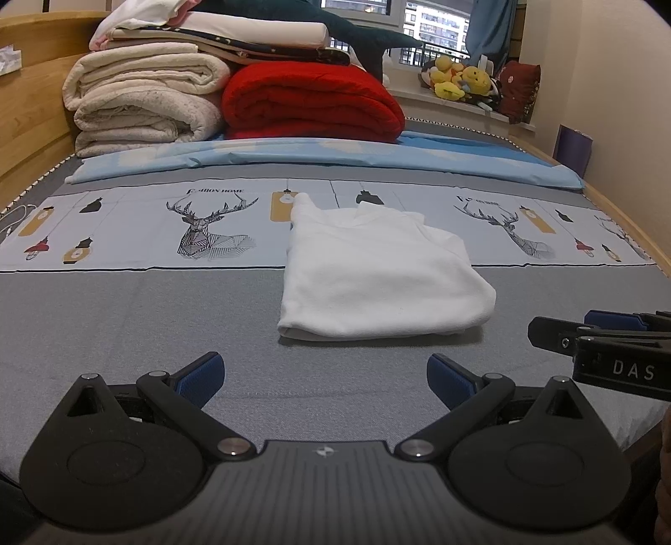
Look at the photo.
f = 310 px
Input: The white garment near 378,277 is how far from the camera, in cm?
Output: 36.4cm
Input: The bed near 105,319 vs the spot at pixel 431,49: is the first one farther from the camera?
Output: no
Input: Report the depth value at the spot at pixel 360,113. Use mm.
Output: 889mm
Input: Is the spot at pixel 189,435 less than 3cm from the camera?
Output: no
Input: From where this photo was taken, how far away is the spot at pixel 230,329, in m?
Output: 0.354m
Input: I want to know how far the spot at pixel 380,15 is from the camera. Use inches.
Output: 65.7in
